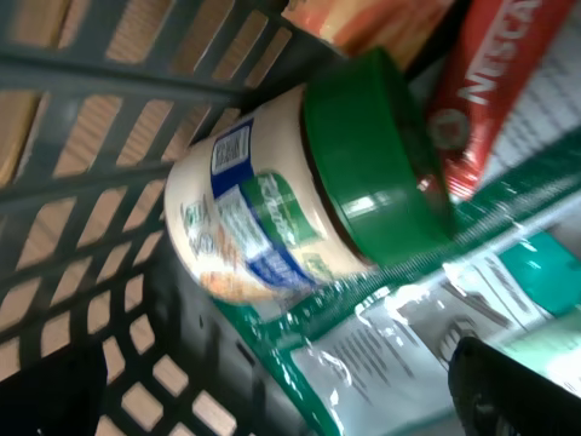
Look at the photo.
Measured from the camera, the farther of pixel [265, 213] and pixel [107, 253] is pixel [107, 253].
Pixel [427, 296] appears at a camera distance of 17 centimetres.
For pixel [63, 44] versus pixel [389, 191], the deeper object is pixel [389, 191].
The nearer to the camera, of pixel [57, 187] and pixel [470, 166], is pixel [57, 187].
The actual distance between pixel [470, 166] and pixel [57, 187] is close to 14 centimetres.
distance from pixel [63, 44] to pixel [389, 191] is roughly 8 centimetres
